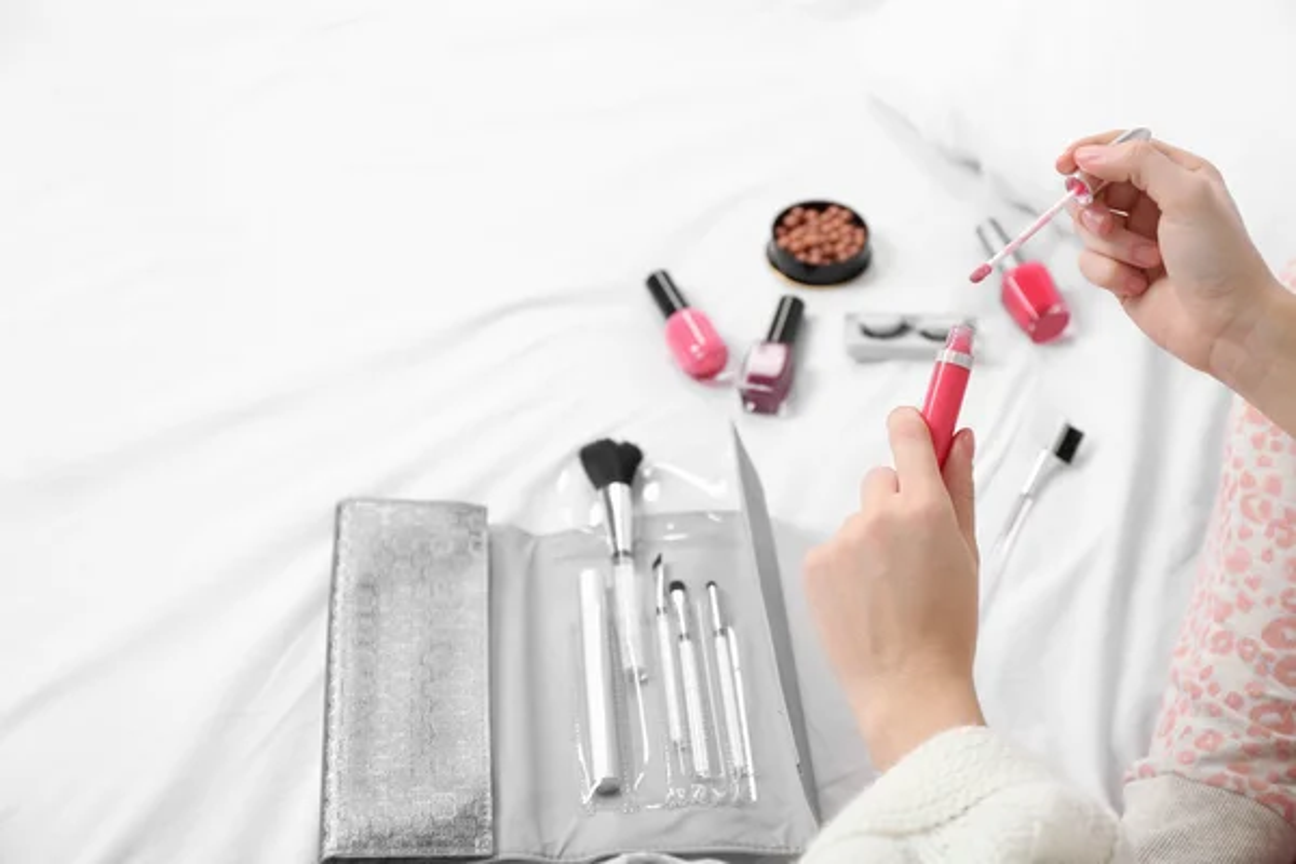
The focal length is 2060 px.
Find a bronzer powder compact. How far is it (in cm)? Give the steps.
Position in the image: (819, 243)
Opposite edges: (770, 240), (871, 247)
Apparent size = sqrt((871 - 770)^2 + (247 - 240)^2) = 101 px
Real size: about 5.7 cm
Distance from the camera = focal length * real size / apparent size = 2060 * 5.7 / 101 = 116.3 cm
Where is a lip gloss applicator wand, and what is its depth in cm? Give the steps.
Position in the image: (1074, 193)
Opposite edges: (973, 281), (1150, 130)
Apparent size = sqrt((1150 - 973)^2 + (281 - 130)^2) = 233 px
Real size: about 10.5 cm
Distance from the camera = focal length * real size / apparent size = 2060 * 10.5 / 233 = 92.8 cm
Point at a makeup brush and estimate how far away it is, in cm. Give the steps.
Position in the image: (621, 536)
Opposite edges: (608, 439), (638, 679)
Apparent size = sqrt((638 - 608)^2 + (679 - 439)^2) = 242 px
Real size: about 12.0 cm
Distance from the camera = focal length * real size / apparent size = 2060 * 12.0 / 242 = 102.1 cm
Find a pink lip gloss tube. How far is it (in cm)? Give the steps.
Position in the image: (949, 389)
Opposite edges: (936, 461), (960, 325)
Apparent size = sqrt((960 - 936)^2 + (461 - 325)^2) = 138 px
Real size: about 5.7 cm
Distance from the camera = focal length * real size / apparent size = 2060 * 5.7 / 138 = 85.1 cm
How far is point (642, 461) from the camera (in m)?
1.054
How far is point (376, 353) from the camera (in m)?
1.111
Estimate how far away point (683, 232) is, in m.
1.185
